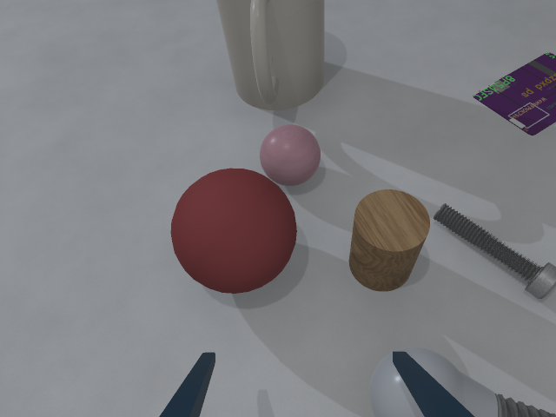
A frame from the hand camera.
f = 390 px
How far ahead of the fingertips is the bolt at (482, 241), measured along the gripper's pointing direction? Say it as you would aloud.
eight centimetres

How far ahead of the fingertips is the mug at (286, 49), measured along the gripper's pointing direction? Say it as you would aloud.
fourteen centimetres

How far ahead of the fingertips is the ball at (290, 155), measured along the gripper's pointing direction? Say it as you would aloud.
ten centimetres

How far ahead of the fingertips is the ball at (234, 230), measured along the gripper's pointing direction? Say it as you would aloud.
four centimetres

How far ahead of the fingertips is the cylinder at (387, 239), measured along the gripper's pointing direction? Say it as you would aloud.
five centimetres

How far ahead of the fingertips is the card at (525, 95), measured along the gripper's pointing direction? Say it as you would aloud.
sixteen centimetres

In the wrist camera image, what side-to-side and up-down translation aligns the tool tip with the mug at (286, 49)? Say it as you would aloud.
zero centimetres to the left / fifteen centimetres up

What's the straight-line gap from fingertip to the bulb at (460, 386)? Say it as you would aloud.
seven centimetres

